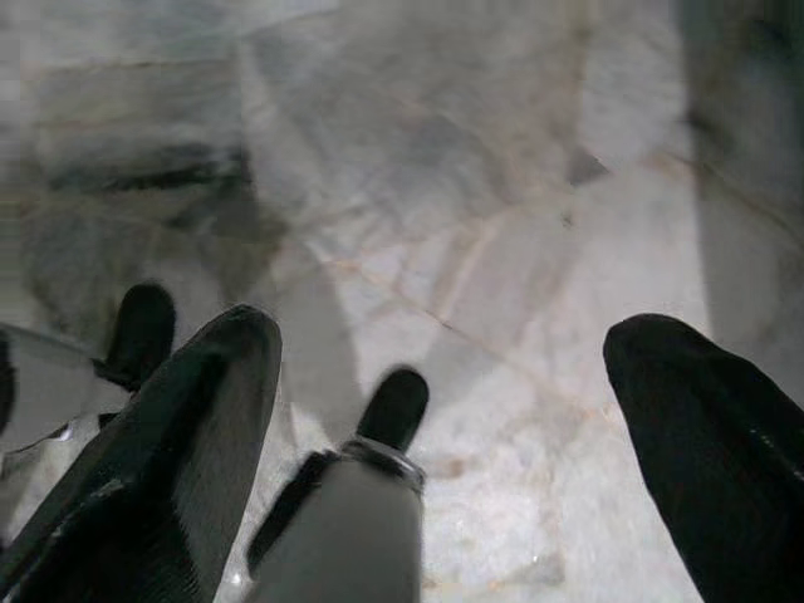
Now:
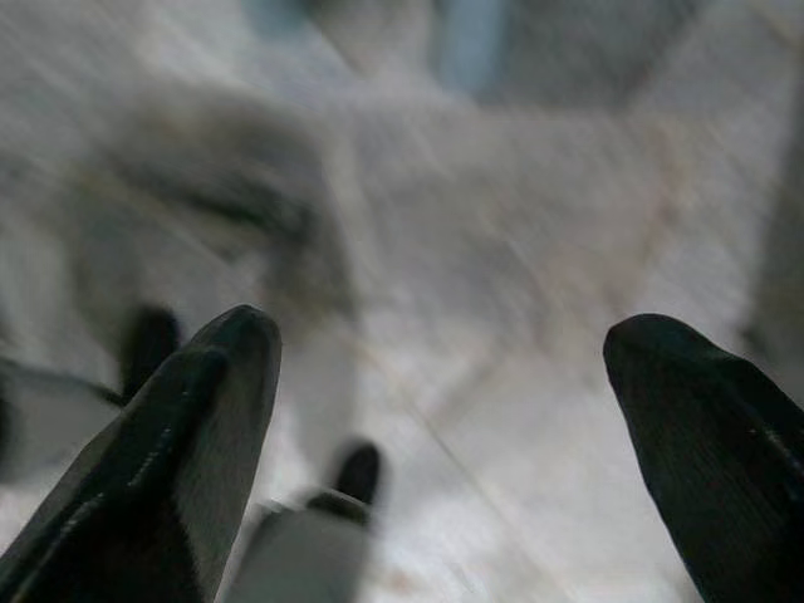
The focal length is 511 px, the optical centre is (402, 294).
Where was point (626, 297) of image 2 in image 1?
[572, 127]
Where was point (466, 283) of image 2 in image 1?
[416, 167]
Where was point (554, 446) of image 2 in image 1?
[553, 290]
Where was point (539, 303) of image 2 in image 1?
[492, 161]
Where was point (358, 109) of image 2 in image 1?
[254, 39]
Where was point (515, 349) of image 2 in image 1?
[485, 213]
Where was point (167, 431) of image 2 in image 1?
on the gripper
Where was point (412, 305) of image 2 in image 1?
[373, 207]
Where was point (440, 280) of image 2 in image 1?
[391, 174]
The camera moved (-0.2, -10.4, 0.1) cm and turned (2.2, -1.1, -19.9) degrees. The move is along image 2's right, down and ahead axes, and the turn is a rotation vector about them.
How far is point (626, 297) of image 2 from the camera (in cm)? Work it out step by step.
In image 1: (572, 127)
Lens distortion: small
Corrected for the turn = (572, 127) rotated by (-2.2, 1.1, 19.9) degrees = (625, 216)
Disparity in y = 216 − 297 = -81 px
Pixels from centre = 216 − 294 = -78 px
Depth = (focal length × move down − pixels from centre × move ahead) ÷ disparity = (511 × (-10.4) − (-78) × 0.1) ÷ (-81) = (-5314.4 − (-7.8)) ÷ (-81) = -5306.6 ÷ (-81) = 65.5 cm
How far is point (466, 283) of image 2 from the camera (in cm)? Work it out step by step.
In image 1: (416, 167)
Lens distortion: small
Corrected for the turn = (416, 167) rotated by (-2.2, 1.1, 19.9) degrees = (464, 201)
Disparity in y = 201 − 283 = -82 px
Pixels from centre = 201 − 294 = -93 px
Depth = (focal length × move down − pixels from centre × move ahead) ÷ disparity = (511 × (-10.4) − (-93) × 0.1) ÷ (-82) = (-5314.4 − (-9.3)) ÷ (-82) = -5305.1 ÷ (-82) = 64.7 cm
